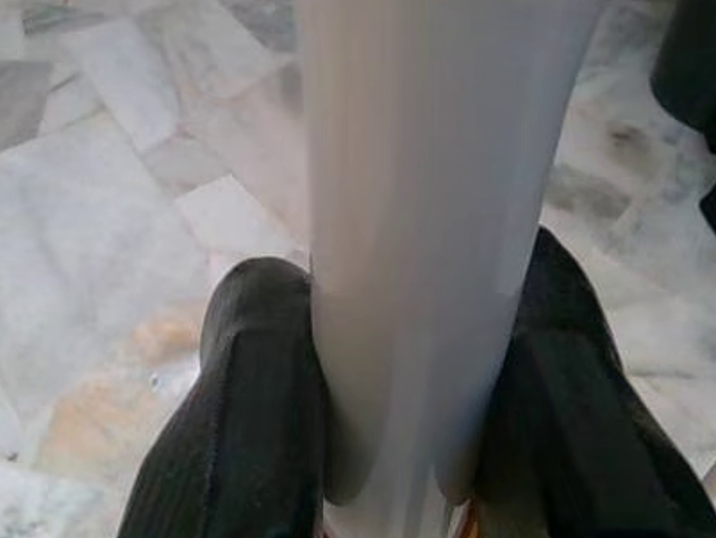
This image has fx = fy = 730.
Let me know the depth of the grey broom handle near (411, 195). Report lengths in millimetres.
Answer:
57 millimetres.
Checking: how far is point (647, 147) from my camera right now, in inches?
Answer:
46.1 inches.
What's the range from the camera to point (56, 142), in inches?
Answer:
43.2 inches.
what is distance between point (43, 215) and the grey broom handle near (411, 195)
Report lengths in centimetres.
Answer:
105.5 centimetres.
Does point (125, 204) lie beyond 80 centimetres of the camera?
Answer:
Yes.
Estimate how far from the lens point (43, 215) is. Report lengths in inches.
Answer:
39.8 inches.
